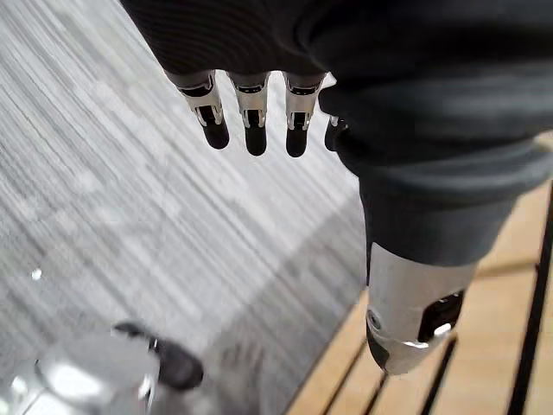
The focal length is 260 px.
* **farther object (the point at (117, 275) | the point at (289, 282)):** The point at (289, 282).
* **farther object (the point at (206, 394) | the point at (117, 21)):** The point at (117, 21).
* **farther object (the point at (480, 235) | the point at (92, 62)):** The point at (92, 62).
